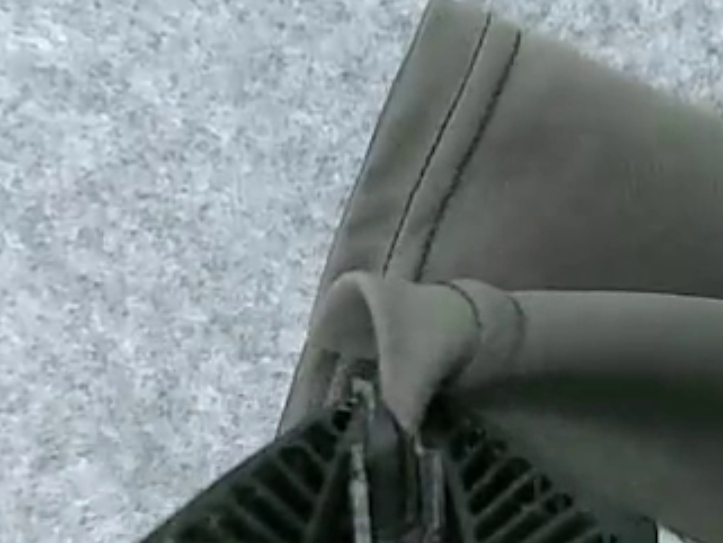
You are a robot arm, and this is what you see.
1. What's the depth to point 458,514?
Approximately 10.5 centimeters
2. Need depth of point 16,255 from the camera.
Approximately 20.4 centimeters
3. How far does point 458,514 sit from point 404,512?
Approximately 2.0 centimeters
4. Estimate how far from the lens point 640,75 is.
Approximately 19.4 centimeters
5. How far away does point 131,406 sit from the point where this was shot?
Approximately 20.4 centimeters
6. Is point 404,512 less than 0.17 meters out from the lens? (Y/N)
Y
